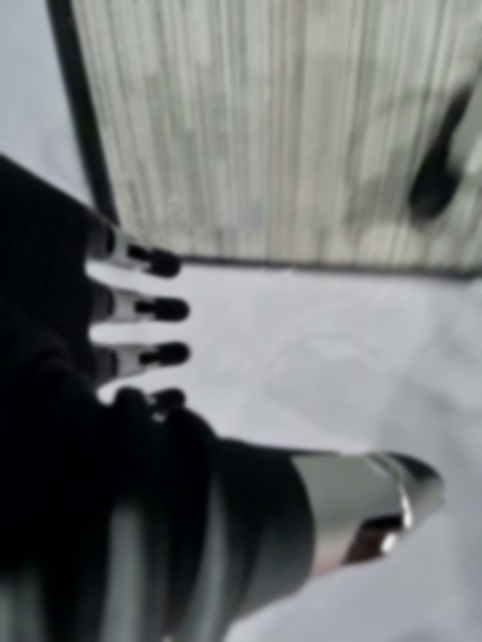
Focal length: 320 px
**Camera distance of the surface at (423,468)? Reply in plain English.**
The range from the camera to the surface at (423,468) is 11.1 cm.

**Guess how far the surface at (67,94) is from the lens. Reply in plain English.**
The distance between the lens and the surface at (67,94) is 55.6 cm.

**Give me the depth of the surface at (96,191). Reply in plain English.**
In this image, the depth of the surface at (96,191) is roughly 63.9 cm.

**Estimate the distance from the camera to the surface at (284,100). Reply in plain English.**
The surface at (284,100) is at a depth of 53.6 cm.

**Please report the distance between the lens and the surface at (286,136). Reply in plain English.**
The distance between the lens and the surface at (286,136) is 55.6 cm.

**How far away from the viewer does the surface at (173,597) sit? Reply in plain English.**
The range from the camera to the surface at (173,597) is 4.1 cm.

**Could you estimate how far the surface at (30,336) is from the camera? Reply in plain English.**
The distance between the lens and the surface at (30,336) is 7.2 cm.

